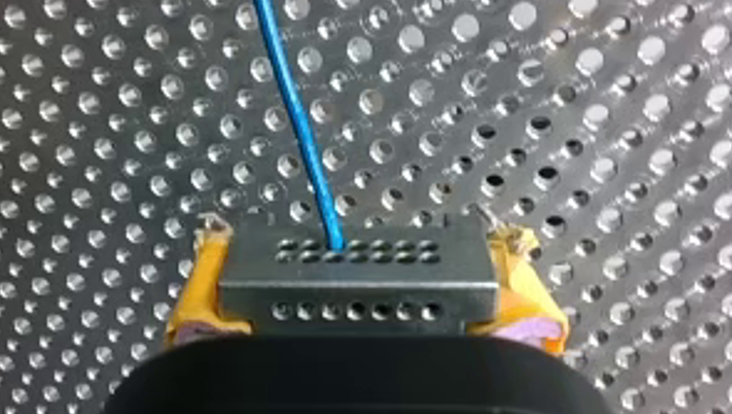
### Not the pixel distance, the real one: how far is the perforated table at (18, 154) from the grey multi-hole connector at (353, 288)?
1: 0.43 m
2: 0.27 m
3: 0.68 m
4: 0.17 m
2

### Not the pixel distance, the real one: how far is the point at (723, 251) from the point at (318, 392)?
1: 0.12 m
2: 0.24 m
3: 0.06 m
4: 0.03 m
2

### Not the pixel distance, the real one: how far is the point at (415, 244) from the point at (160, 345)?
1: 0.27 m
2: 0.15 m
1

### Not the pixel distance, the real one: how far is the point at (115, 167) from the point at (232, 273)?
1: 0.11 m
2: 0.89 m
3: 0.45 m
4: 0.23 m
4

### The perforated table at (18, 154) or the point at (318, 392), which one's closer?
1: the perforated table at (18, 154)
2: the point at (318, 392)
2

